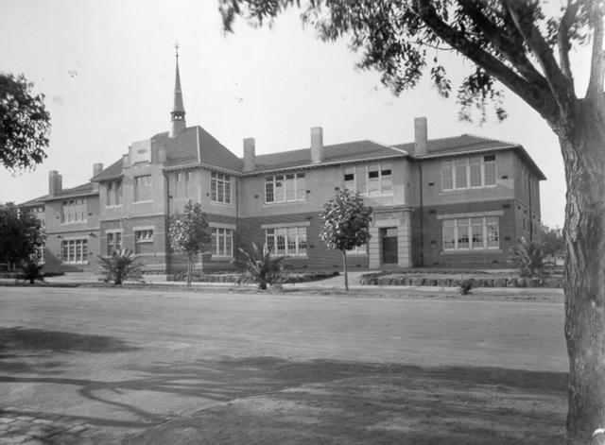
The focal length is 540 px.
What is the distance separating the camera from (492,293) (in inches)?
771

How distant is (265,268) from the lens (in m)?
24.4

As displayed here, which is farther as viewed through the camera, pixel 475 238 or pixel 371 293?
pixel 475 238

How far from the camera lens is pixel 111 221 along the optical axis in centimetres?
4200

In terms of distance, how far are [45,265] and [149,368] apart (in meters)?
47.0

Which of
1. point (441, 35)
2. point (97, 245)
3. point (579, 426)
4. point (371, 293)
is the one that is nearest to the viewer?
point (579, 426)

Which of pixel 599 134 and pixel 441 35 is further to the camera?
pixel 441 35

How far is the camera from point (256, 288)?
25234 mm

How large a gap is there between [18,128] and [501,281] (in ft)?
63.5

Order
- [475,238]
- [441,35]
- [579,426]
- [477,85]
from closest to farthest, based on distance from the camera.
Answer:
[579,426], [441,35], [477,85], [475,238]

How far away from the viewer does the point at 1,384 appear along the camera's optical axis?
708cm

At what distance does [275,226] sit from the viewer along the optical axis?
130 ft

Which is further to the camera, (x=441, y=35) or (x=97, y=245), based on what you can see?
(x=97, y=245)

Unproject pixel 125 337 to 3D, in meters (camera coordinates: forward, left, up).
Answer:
(10.46, 3.42, -2.22)

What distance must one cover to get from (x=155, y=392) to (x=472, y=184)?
30342 mm

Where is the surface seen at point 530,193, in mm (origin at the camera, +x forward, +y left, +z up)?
(39719, -16723, 2147)

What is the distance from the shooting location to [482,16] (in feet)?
14.4

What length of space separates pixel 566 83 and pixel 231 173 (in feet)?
122

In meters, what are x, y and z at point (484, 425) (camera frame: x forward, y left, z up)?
(4.65, -1.56, -1.74)

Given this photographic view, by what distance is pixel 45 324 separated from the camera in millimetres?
12547

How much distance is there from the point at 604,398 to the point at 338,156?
3477cm

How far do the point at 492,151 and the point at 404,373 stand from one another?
2869cm

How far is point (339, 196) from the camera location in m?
23.8
